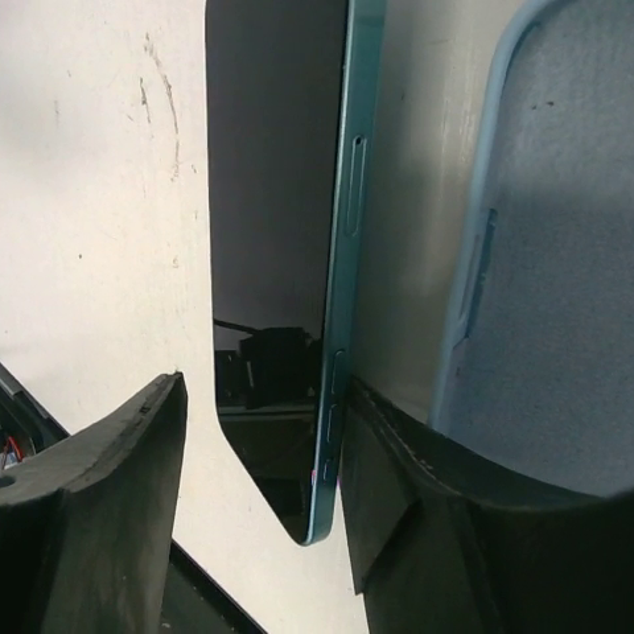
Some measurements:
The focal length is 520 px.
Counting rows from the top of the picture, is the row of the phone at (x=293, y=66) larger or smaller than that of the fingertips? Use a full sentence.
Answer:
The row number is smaller for the phone at (x=293, y=66).
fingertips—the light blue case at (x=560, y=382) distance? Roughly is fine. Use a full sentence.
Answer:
The gap between the jaw tips and the light blue case at (x=560, y=382) is about 8cm.
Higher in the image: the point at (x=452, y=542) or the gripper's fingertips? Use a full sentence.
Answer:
In the image, the gripper's fingertips appear higher than the point at (x=452, y=542).
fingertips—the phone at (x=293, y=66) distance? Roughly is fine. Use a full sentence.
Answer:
The gap between the jaw tips and the phone at (x=293, y=66) is about 8cm.
